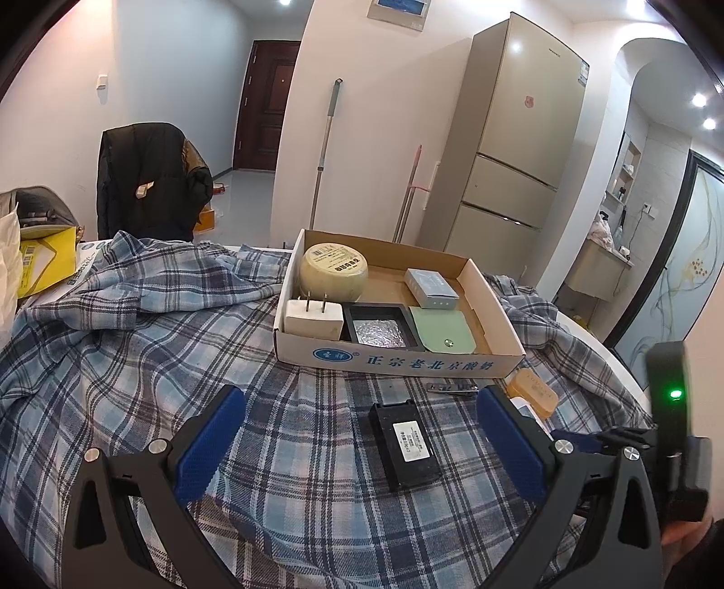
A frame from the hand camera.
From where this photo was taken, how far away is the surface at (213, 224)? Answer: About 195 cm.
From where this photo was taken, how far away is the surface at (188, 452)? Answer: About 6 cm.
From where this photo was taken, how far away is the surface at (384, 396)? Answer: About 23 cm.
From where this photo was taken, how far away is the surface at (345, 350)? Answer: About 22 cm.
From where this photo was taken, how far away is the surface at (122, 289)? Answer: About 19 cm.
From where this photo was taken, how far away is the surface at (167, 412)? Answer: About 14 cm.
